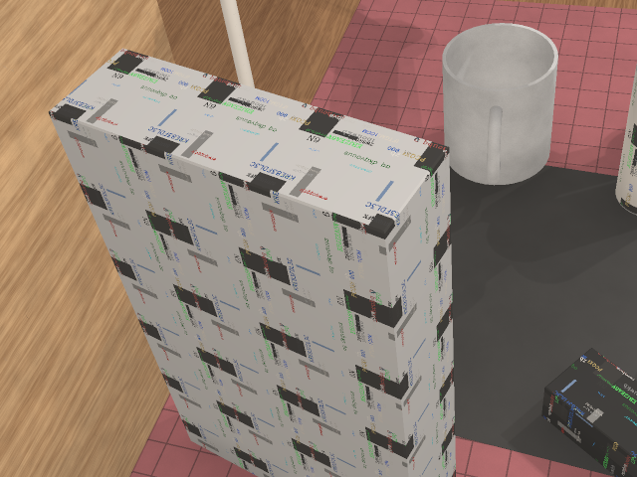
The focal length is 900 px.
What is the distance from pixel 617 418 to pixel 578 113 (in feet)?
1.13

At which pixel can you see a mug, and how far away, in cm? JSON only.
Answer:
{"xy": [499, 108], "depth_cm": 70.2}

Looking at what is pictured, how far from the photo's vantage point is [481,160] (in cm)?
75.2

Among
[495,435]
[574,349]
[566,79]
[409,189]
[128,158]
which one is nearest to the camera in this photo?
[409,189]

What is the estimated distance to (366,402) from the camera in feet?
1.45

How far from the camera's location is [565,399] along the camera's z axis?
0.58 metres

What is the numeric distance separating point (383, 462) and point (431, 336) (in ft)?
0.30

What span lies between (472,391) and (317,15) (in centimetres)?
176.2

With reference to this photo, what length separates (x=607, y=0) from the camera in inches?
84.73

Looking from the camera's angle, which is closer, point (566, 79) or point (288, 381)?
point (288, 381)

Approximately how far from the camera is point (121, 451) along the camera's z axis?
3.919ft

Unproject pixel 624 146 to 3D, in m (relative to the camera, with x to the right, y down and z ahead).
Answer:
(0.236, -0.071, 0.696)

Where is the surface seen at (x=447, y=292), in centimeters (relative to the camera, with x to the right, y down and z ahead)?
(6.1, 2.6, 42.9)

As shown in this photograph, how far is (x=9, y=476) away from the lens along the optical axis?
95.8 cm

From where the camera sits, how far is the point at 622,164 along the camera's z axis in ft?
2.32

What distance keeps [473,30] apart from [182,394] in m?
0.39

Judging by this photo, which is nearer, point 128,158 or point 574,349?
point 128,158

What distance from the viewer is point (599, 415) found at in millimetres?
567
